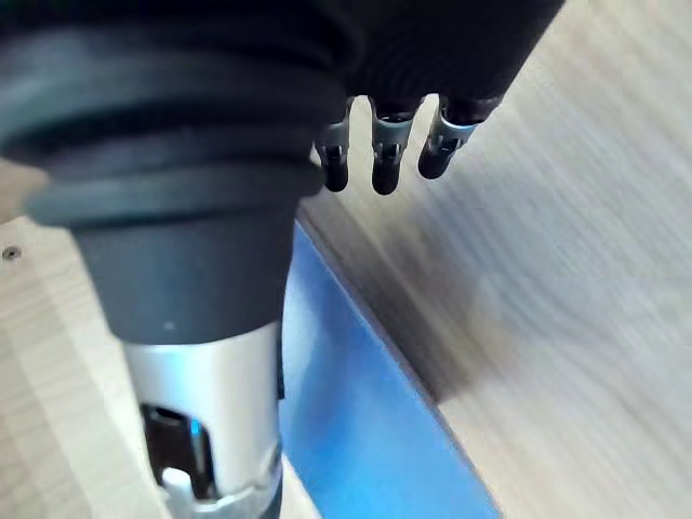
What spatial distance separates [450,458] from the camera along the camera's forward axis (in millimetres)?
121

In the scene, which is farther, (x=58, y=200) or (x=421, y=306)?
(x=421, y=306)

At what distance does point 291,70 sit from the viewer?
1.67 inches

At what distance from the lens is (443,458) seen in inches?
4.79

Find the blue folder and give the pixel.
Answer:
(357, 423)

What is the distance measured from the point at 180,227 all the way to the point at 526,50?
0.074m

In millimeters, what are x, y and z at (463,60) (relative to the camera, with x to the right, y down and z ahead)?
(25, -41, 63)

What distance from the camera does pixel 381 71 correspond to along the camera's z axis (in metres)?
0.060

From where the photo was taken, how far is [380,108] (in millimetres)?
119

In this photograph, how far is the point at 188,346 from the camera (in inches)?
1.87

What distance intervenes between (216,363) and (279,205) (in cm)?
2.5

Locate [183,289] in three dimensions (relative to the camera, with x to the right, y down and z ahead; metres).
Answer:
(-0.021, 0.002, 0.045)

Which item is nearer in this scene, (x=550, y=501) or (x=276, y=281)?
(x=276, y=281)

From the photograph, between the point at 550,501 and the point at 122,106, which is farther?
the point at 550,501

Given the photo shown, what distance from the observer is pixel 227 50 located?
0.037m

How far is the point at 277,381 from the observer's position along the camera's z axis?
6.1cm
